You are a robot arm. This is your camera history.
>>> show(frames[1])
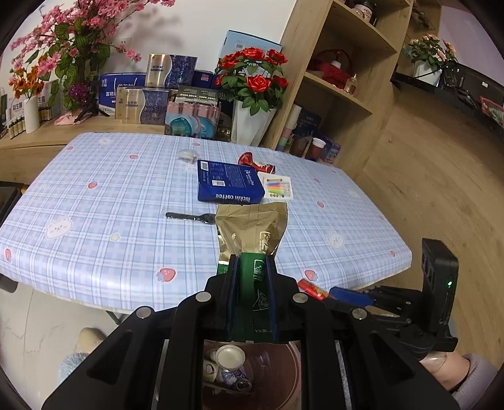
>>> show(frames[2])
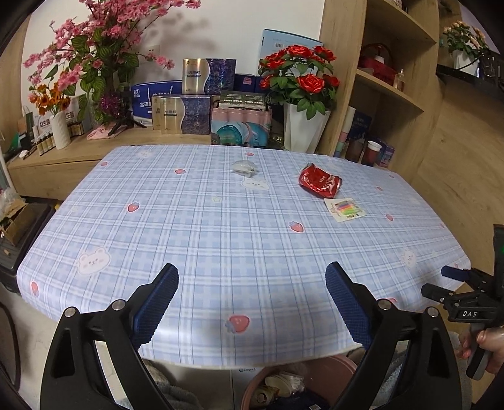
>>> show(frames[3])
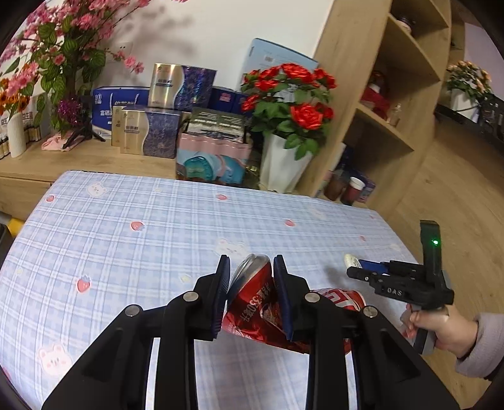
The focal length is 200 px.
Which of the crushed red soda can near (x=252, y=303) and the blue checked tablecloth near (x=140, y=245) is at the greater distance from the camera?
The blue checked tablecloth is more distant.
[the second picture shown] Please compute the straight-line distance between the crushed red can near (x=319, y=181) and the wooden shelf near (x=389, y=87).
I get 0.510 m.
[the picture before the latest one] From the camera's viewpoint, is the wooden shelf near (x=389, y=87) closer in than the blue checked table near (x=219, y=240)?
No
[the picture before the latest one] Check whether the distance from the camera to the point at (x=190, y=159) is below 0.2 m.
No
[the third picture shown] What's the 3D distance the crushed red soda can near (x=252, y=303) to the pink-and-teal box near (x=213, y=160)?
About 0.457 m, straight-line.
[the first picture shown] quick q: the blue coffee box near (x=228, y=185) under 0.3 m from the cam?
No
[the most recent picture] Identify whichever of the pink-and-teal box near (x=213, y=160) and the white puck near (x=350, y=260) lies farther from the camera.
That would be the pink-and-teal box.
